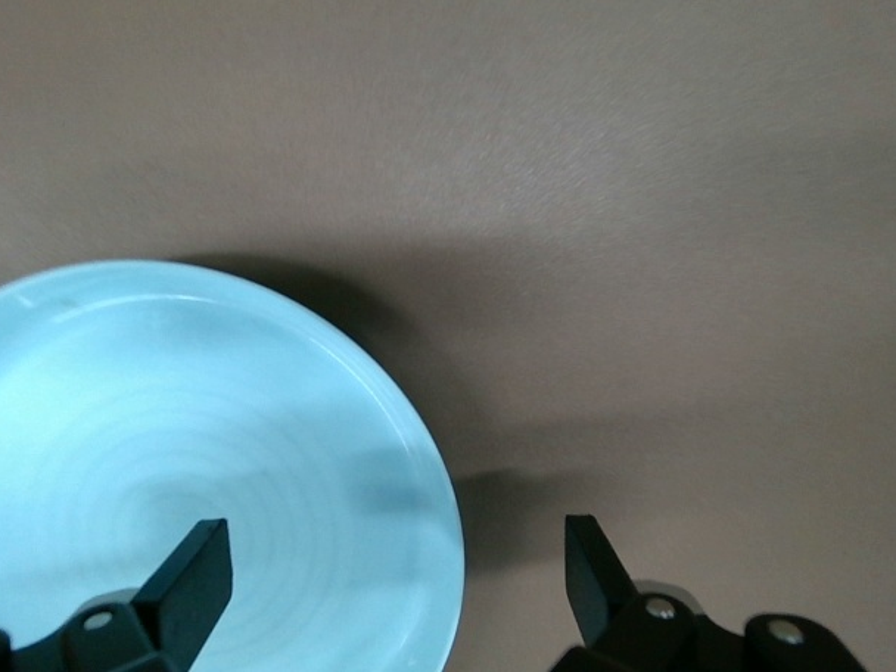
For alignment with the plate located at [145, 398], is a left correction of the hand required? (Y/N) Y
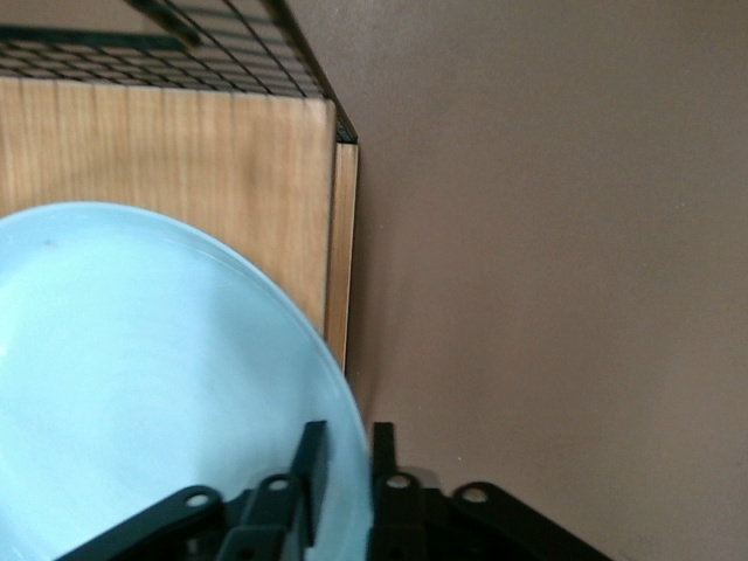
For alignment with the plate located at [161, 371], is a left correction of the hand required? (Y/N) Y
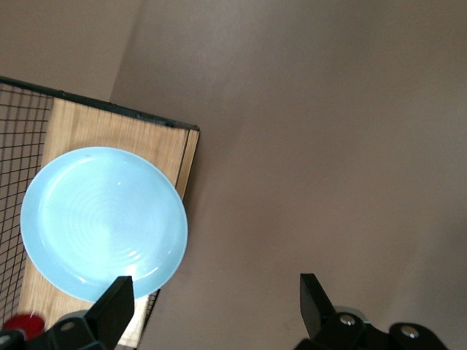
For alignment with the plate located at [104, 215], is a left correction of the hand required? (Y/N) Y
